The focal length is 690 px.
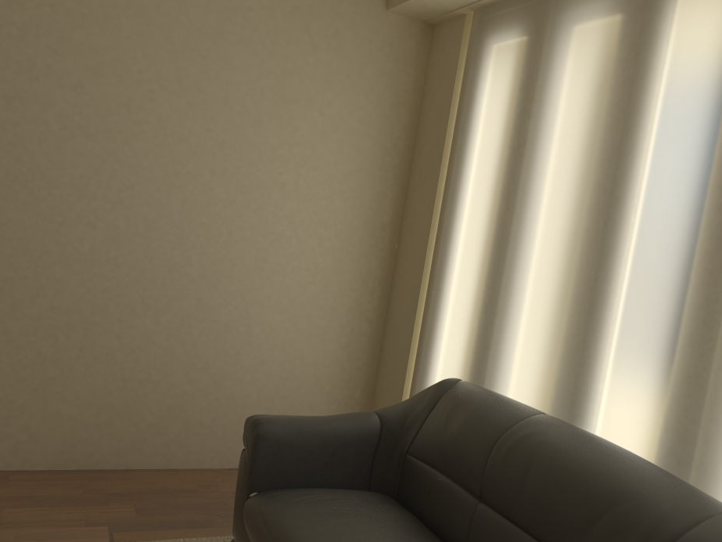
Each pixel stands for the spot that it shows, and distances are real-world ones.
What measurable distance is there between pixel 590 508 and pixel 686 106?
1297 millimetres

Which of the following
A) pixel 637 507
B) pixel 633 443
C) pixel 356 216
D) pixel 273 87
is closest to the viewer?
pixel 637 507

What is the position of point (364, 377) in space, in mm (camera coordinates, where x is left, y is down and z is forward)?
(-23, 623, 4061)

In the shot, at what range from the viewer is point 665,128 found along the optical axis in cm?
230

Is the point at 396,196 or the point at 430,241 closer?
the point at 430,241

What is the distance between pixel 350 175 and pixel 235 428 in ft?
5.00

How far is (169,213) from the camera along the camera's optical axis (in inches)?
137

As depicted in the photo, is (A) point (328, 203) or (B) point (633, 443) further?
(A) point (328, 203)

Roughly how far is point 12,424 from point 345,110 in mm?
2301

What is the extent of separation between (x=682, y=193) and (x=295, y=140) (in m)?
2.07

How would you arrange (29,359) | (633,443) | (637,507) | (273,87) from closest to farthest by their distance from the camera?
(637,507)
(633,443)
(29,359)
(273,87)

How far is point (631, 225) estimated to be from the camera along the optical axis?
2393 millimetres

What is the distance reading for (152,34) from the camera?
333cm

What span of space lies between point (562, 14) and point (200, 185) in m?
1.89

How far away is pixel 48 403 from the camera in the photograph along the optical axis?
3.39 metres

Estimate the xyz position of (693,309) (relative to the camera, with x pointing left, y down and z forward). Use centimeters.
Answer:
(-102, 12, 213)

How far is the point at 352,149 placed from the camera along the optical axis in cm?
382

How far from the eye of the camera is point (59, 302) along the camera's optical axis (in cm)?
334

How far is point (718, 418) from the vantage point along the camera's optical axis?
79.4 inches

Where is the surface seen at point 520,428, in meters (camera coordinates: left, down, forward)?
(-0.53, 0.52, 2.32)

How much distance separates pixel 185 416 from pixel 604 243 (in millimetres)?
2314

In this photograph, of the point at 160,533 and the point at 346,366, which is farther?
the point at 346,366

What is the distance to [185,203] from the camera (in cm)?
351
